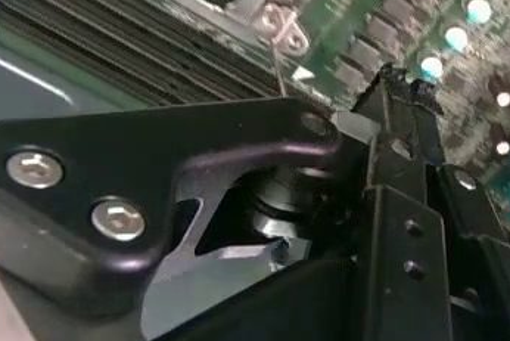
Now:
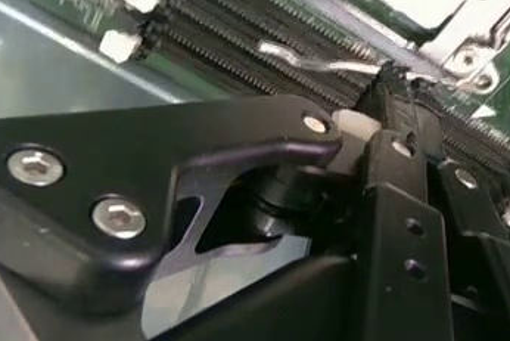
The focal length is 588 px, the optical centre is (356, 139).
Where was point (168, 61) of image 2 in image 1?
[0, 27]
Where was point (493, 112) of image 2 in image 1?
[311, 73]
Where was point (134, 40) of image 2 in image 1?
out of view
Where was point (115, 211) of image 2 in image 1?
on the gripper
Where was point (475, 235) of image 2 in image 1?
on the gripper
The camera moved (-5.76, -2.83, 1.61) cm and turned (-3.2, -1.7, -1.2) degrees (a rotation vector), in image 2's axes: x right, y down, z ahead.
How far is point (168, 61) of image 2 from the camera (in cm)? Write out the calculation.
Match in image 1: (0, 27)
Lens distortion: too large to triangulate
Estimated depth ≈ 19.6 cm
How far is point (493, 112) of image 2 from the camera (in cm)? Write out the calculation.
Match in image 1: (311, 73)
Lens distortion: small
Without the rotation = (311, 73) rotated by (3.2, 1.7, 1.2) degrees = (330, 39)
Parallax in x = 330 - 493 = -163 px
Pixels from centre = 330 - 356 = -26 px
Depth = (focal length · move right - pixels from centre · move ahead) / parallax = (588 · (-5.76) - (-26) · 1.61) / (-163) = (-3386.88 - (-41.86)) / (-163) = -3345.02 / (-163) = 20.5 cm
